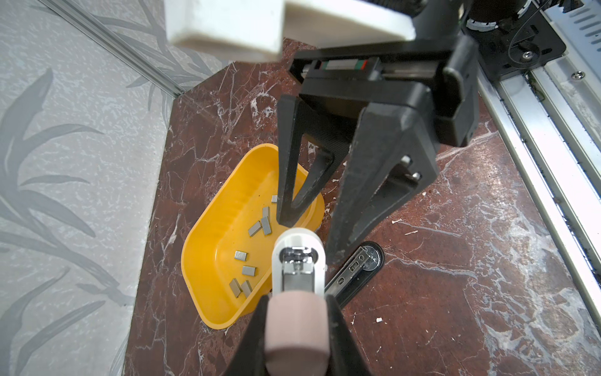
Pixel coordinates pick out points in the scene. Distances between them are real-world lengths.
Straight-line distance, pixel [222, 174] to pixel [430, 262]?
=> 16.2 inches.
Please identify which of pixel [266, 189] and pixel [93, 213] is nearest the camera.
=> Pixel [266, 189].
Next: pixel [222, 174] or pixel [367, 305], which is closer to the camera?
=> Pixel [367, 305].
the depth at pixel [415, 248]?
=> 10.3 inches.
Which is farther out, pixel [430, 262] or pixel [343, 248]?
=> Pixel [430, 262].
